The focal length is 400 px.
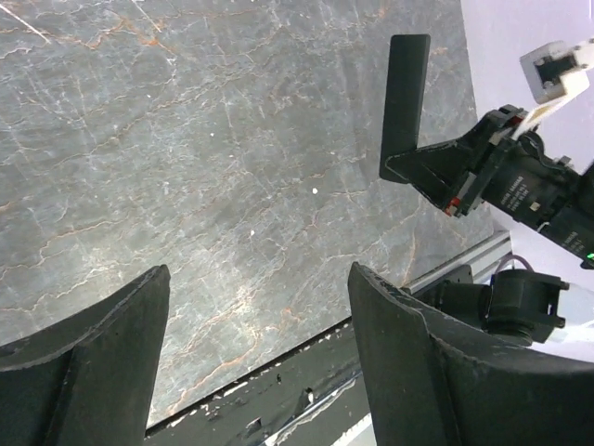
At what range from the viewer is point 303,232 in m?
0.42

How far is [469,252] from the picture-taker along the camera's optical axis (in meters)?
0.70

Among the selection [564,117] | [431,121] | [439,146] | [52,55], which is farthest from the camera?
[564,117]

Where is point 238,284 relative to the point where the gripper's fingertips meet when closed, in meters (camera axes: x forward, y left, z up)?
(0.212, 0.039, -0.036)

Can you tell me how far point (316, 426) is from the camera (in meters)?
0.41

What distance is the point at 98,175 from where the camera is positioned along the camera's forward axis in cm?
27.9

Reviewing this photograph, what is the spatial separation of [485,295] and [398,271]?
122 mm

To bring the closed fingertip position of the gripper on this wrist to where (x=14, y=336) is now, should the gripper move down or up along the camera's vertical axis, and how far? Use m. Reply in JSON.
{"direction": "down", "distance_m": 0.052}

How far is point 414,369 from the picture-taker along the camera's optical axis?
90mm

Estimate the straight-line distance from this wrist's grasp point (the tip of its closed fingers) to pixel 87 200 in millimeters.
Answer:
186

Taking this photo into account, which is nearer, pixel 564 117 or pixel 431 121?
pixel 431 121

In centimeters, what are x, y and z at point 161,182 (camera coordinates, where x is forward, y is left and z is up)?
(31.2, 10.9, 3.2)

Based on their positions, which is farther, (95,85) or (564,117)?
(564,117)

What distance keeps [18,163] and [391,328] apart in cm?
25.4

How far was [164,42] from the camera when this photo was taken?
1.051ft

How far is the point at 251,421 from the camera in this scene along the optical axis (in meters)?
0.36

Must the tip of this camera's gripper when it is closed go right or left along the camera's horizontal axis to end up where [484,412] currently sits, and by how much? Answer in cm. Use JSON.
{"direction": "right", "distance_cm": 4.3}

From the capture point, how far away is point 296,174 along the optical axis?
1.375 feet

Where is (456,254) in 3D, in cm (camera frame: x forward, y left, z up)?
(66.4, -25.5, -5.0)

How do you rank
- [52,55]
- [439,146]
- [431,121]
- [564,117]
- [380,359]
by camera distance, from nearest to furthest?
[380,359] → [52,55] → [439,146] → [431,121] → [564,117]

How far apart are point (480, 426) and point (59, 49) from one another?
317mm

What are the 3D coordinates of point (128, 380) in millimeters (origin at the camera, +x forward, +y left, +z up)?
(99, 43, -40)

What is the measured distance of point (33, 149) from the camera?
0.25 meters

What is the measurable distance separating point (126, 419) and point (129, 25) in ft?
0.98

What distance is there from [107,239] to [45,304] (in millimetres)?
59

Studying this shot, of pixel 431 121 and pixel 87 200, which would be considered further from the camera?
pixel 431 121
